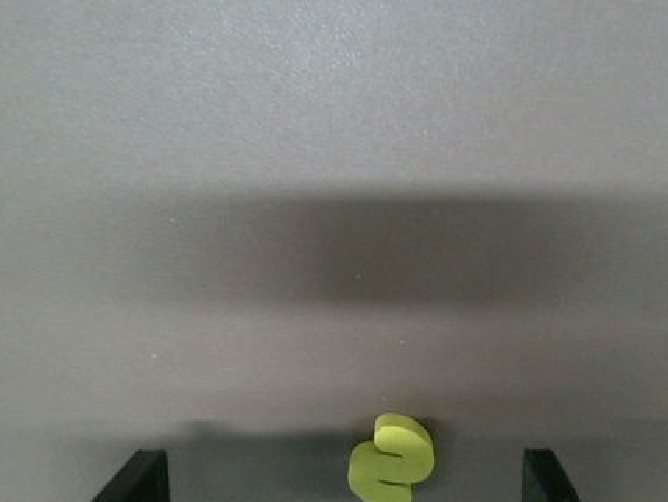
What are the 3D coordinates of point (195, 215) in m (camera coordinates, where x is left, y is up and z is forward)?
(0.035, 0.009, 0.158)

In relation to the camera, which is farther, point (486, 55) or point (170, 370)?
point (170, 370)

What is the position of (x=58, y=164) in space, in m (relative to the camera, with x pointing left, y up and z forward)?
(0.069, 0.022, 0.158)

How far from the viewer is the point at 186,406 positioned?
0.557ft

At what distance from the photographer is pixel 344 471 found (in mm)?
171

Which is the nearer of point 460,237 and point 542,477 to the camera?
point 542,477

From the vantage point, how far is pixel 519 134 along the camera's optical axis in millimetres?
149

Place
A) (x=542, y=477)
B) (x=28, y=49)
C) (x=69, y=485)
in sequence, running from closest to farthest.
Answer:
(x=542, y=477) < (x=28, y=49) < (x=69, y=485)

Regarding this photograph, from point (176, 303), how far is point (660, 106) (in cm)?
13.5

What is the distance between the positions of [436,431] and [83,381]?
9.7 centimetres

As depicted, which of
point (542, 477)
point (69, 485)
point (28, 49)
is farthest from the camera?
point (69, 485)

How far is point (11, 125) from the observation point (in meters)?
0.16

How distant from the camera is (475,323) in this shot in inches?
6.29

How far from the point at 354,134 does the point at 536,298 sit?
6.4 centimetres

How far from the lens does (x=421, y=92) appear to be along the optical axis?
14.8 centimetres

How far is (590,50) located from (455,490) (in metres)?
0.12

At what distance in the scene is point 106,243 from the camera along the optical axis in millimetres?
161

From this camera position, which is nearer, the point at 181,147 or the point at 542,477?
the point at 542,477

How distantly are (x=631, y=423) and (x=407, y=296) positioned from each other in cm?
7.3

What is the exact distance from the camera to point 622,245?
153 mm

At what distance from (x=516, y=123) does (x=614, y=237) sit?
40mm

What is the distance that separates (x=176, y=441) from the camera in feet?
0.56

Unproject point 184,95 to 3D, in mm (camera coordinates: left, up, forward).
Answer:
(37, 39, 152)
